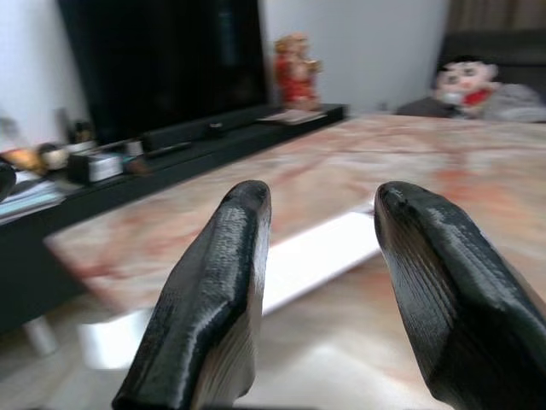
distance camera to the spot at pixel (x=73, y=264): 390 mm.
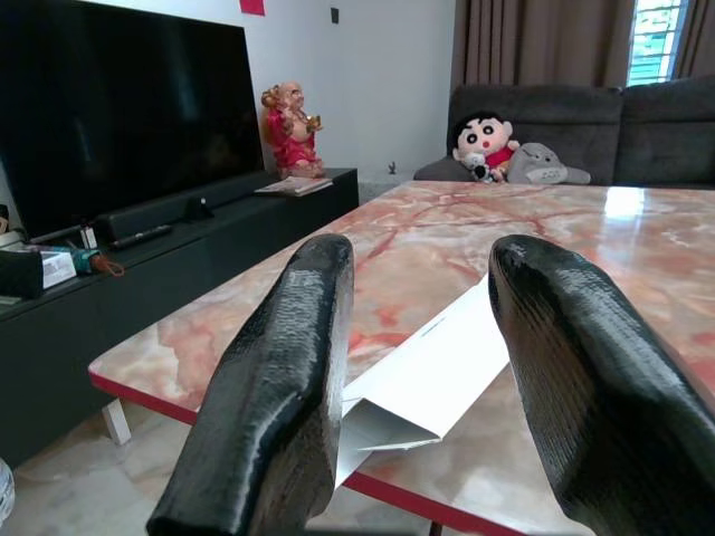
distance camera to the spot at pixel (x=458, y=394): 300 mm.
